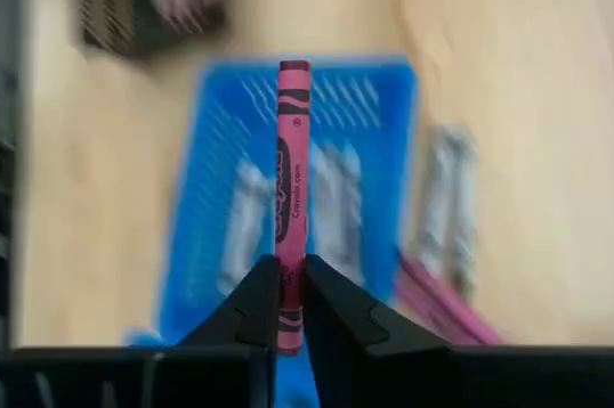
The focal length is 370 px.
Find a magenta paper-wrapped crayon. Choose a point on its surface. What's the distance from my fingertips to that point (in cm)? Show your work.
Where the fingertips would meet: at (292, 268), depth ~ 10.9 cm
Magenta paper-wrapped crayon: at (291, 169), depth ~ 9.4 cm
Ahead = object depth - fingertip depth = 9.4 - 10.9 = -1.5 cm
Right of the fingertips ~ -0.2 cm
Down from the fingertips ~ -2.8 cm
Total distance = sqrt(ahead**2 + right**2 + down**2) = sqrt((-1.5)**2 + (-0.2)**2 + (-2.8)**2) = 3.2 cm
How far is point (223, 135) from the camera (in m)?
0.22
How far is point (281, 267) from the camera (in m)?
0.10
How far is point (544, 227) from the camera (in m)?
0.19
